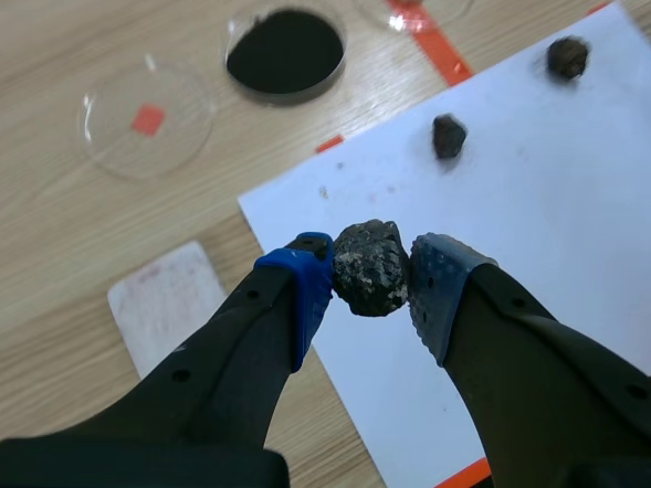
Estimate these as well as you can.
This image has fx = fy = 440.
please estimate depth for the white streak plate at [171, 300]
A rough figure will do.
245 mm.
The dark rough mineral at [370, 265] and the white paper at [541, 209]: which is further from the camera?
The white paper.
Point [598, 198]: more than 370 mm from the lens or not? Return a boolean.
False
